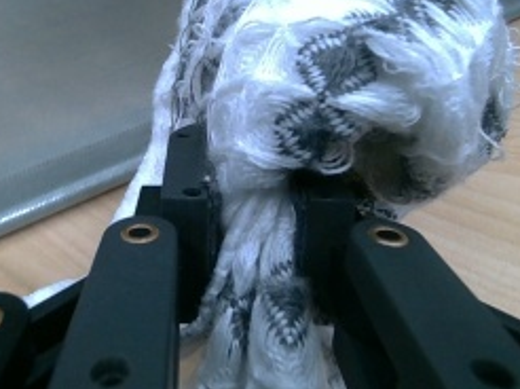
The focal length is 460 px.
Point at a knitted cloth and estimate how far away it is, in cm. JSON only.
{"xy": [339, 64], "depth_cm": 7.2}
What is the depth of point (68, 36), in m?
0.29
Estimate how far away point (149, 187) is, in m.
0.09
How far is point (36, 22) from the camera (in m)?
0.30
